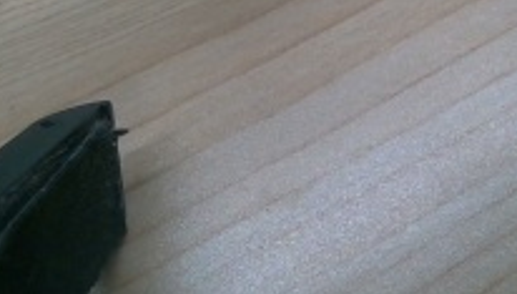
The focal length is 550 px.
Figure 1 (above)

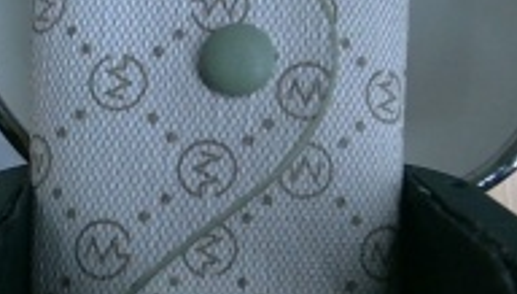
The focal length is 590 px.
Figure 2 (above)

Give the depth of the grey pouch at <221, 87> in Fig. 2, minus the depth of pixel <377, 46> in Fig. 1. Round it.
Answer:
-1 inch
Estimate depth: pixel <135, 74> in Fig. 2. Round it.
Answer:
about 3 inches
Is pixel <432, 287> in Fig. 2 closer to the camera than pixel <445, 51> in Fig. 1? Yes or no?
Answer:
yes
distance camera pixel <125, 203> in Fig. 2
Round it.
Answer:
about 3 inches
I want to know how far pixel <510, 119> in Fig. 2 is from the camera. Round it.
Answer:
about 5 inches
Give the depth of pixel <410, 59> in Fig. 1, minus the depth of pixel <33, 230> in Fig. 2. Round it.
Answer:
1 inch
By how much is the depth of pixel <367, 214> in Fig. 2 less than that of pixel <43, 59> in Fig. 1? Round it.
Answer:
1 inch
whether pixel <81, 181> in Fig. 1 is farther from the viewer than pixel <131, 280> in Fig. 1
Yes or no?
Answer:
no
